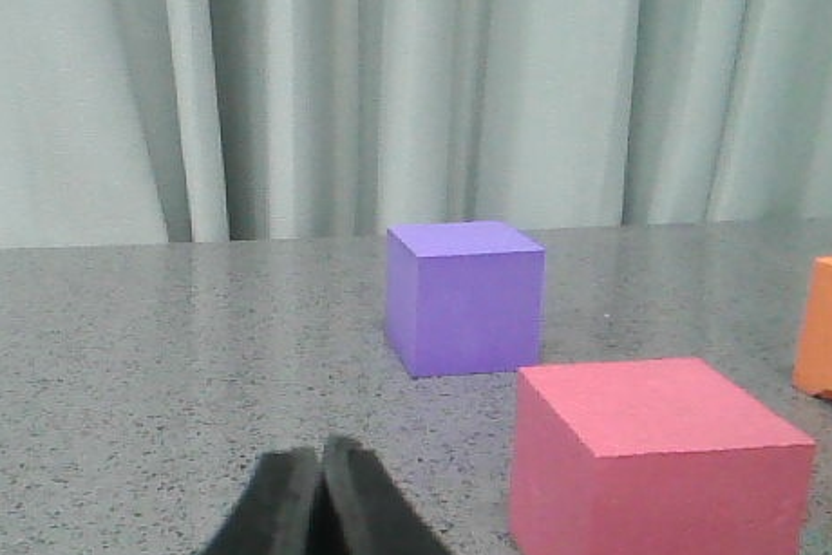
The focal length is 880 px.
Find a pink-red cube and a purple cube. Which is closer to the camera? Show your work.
Pink-red cube: pixel (659, 496), depth ≈ 22.9 cm
Purple cube: pixel (465, 281), depth ≈ 40.2 cm
Compare the depths: 22.9 < 40.2
Closer to the camera: pink-red cube
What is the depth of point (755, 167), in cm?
70.0
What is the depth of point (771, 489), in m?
0.23
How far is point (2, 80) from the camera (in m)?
0.61
